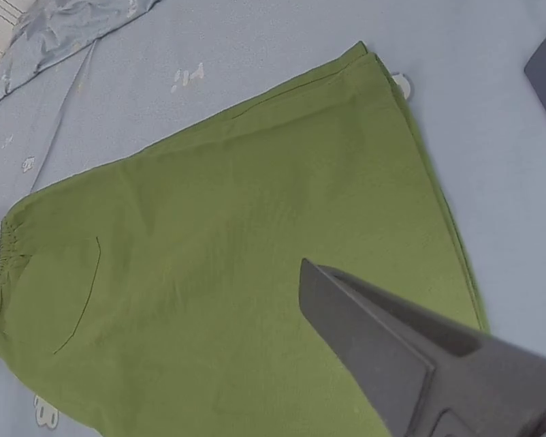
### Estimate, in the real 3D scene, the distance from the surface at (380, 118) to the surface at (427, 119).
~32 mm

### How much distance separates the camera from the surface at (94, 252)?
~336 mm

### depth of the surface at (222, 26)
~391 mm

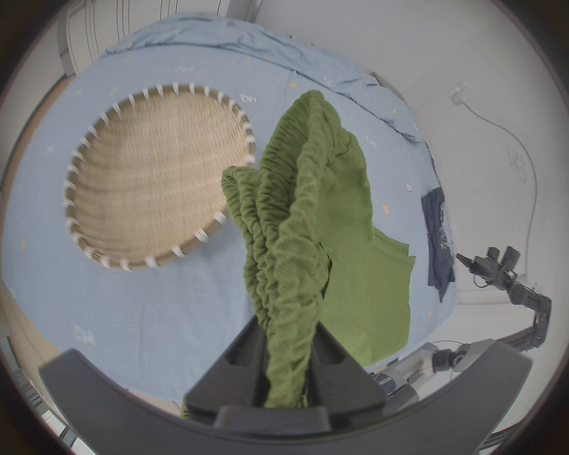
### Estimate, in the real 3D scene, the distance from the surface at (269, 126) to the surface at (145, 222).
~288 mm

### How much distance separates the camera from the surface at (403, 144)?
~571 mm

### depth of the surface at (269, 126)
~288 mm

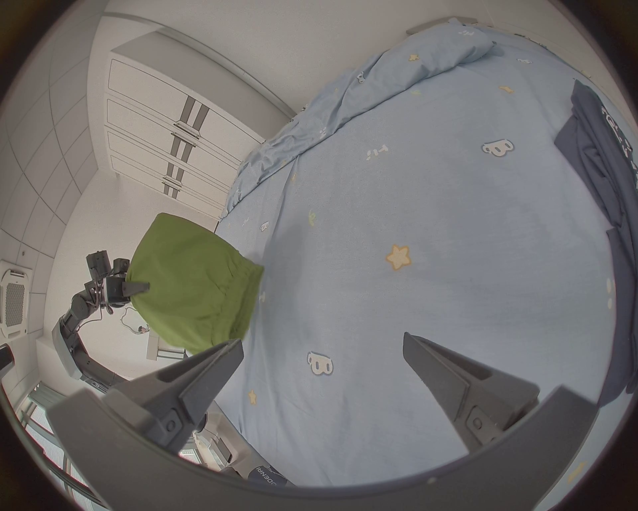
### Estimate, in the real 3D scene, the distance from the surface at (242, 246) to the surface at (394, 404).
~653 mm

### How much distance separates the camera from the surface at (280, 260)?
~415 mm

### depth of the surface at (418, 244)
~211 mm

